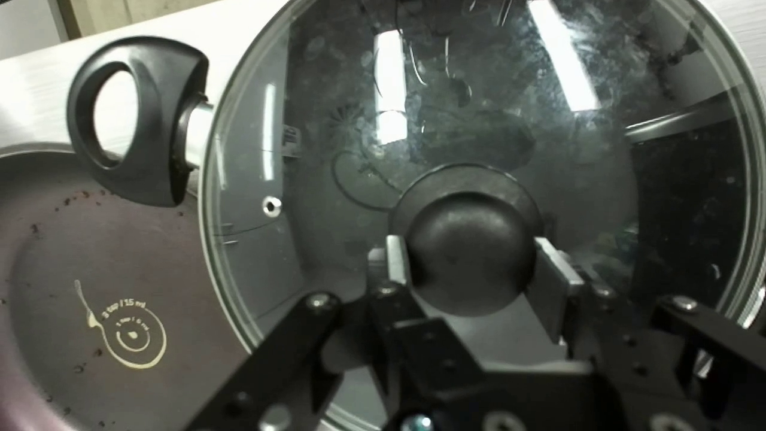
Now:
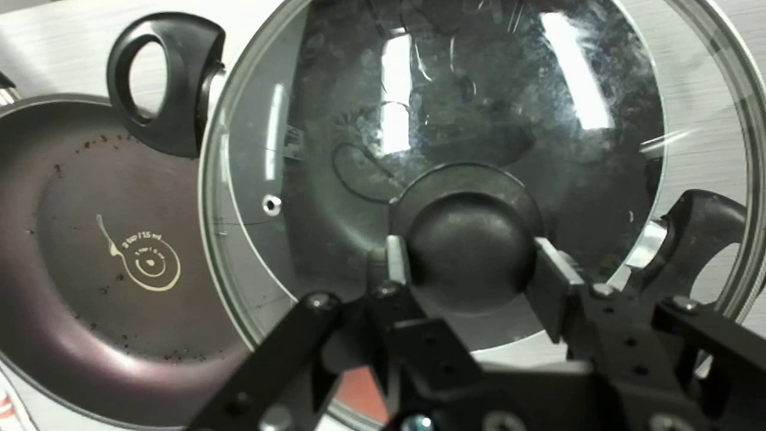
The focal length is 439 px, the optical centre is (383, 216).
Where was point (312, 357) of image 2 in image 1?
on the gripper
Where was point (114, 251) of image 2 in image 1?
[92, 322]
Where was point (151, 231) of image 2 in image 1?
[134, 299]
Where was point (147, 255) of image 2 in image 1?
[129, 326]
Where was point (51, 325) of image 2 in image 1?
[18, 412]
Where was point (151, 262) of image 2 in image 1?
[133, 334]
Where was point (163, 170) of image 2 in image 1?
[149, 228]
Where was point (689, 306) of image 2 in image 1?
on the gripper
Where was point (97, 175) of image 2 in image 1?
[77, 235]
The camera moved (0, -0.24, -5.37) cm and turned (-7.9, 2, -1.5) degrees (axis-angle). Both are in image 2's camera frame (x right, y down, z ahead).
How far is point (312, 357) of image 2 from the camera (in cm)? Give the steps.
In image 1: it moves with the camera, so can't triangulate
Estimated depth ~ 9.8 cm
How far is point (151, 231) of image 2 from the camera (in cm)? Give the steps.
In image 1: (134, 299)
Lens distortion: small
Without the rotation = (134, 299) rotated by (7.9, -2, 1.5) degrees = (116, 232)
Parallax in x = 116 - 151 = -35 px
Pixels from centre = 116 - 383 = -267 px
Depth = (focal length * move right - pixels from centre * move ahead) / parallax = (439 * 0 - (-267) * (-5.37)) / (-35) = (0 - 1433.79) / (-35) = -1433.79 / (-35) = 41.0 cm
